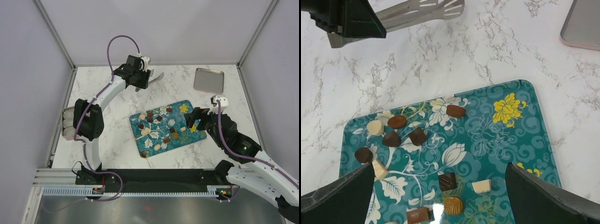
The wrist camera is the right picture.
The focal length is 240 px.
<question>Left or right: which way must the jaws travel to line up with the teal tray seen at column 516, row 149?</question>
<answer>right</answer>
<question>the depth at the teal tray seen at column 516, row 149?</question>
<answer>about 383 mm</answer>
